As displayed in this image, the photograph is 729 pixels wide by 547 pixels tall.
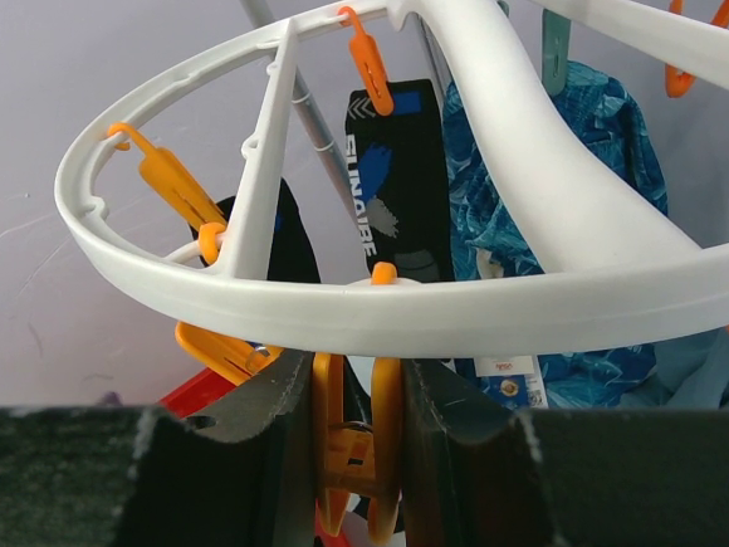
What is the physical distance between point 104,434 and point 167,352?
0.68 metres

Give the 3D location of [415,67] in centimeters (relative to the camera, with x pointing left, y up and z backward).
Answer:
(-6.1, 25.0, -59.4)

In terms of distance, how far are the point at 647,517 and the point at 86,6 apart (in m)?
0.56

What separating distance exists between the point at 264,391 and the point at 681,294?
0.08 meters

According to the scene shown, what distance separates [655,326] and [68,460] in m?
0.10

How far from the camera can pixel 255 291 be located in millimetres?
102

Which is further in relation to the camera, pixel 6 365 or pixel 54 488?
pixel 6 365

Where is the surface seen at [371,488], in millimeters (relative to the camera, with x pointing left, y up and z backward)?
(-1, -46, -105)

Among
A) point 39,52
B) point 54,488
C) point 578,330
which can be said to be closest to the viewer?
point 54,488

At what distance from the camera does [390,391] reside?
102 mm

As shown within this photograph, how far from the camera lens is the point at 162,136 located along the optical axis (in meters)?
0.53

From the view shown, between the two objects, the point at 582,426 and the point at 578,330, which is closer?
the point at 582,426

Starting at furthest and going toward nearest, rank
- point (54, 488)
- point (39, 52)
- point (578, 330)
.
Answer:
point (39, 52), point (578, 330), point (54, 488)

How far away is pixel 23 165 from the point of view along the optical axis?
47.9cm

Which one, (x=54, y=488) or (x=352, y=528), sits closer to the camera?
(x=54, y=488)

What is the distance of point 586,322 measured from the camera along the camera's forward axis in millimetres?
92

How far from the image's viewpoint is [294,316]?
102mm

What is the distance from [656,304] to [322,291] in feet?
0.21

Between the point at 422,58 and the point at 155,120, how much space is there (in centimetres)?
31.6

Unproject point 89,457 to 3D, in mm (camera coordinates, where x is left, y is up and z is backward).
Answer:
(18, -12, -32)

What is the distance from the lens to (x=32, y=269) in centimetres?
52.9

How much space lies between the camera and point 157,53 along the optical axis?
48.5 centimetres

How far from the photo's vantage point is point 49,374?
597 mm
